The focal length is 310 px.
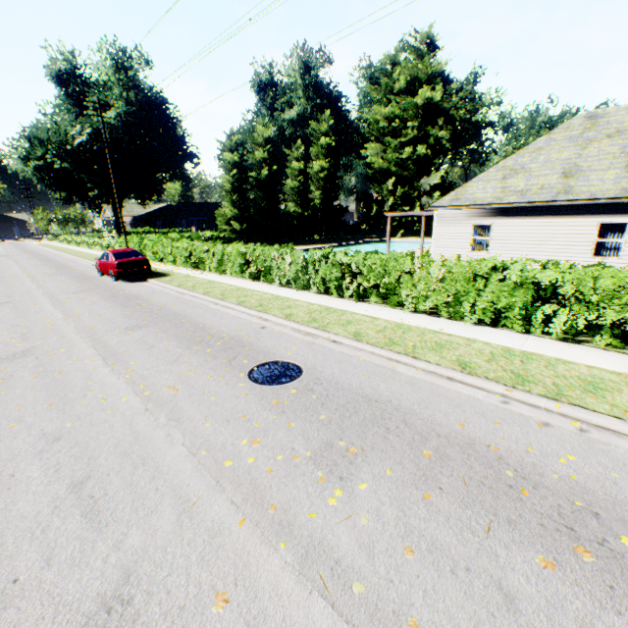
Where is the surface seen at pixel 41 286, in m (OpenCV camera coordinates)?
(-14.55, -1.49, 16.78)

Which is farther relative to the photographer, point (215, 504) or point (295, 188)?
point (295, 188)

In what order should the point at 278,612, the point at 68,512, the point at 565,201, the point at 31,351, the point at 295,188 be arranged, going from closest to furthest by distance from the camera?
the point at 278,612, the point at 68,512, the point at 31,351, the point at 565,201, the point at 295,188

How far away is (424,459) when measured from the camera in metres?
4.05

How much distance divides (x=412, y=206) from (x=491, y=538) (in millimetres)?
43437

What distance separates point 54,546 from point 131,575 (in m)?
0.97

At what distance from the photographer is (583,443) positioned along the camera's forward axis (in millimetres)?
4277

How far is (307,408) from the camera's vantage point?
205 inches

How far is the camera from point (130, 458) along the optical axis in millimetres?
4227

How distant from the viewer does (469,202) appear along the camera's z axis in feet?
53.6

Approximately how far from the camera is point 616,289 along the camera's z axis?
21.0 ft

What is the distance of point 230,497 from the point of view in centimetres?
359

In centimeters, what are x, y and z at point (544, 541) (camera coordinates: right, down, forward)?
(220, 217, 301)

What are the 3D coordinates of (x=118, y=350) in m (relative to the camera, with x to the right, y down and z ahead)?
(-4.89, 0.92, 7.85)

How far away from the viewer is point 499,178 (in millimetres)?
16391

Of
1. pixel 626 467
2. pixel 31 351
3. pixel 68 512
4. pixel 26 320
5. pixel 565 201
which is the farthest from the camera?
pixel 565 201

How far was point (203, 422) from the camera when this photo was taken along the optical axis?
494 cm

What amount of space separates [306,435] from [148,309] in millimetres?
9387

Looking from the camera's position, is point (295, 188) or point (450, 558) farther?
point (295, 188)

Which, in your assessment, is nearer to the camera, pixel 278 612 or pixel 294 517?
pixel 278 612

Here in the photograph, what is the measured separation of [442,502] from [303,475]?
159 centimetres

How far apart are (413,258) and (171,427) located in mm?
8455

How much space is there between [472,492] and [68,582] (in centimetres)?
407
